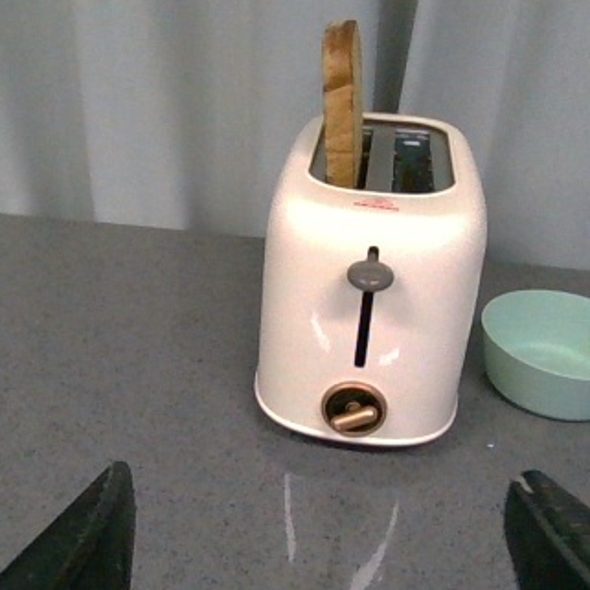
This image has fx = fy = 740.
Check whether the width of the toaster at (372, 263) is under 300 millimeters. yes
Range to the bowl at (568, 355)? That's 0.575 meters.
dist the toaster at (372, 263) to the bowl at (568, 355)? Close to 0.279 meters.
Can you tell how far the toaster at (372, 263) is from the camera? It's about 0.375 meters away.
